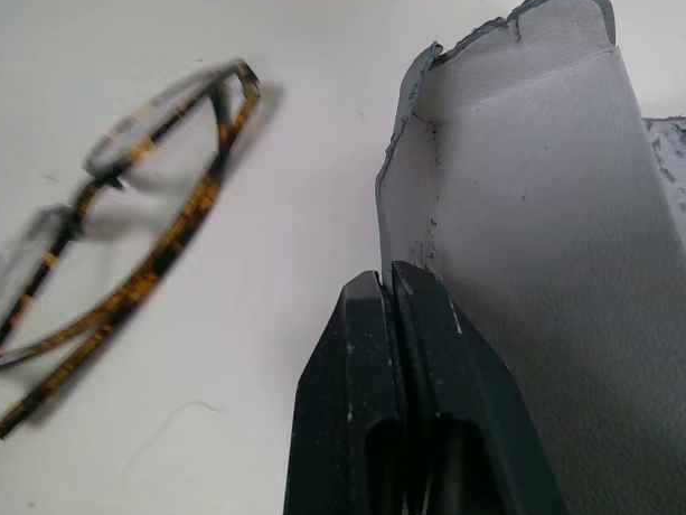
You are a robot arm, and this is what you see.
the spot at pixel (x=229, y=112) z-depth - 165 millimeters
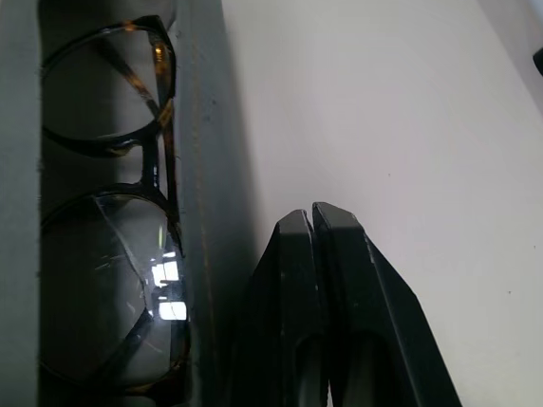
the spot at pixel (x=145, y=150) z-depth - 109 millimeters
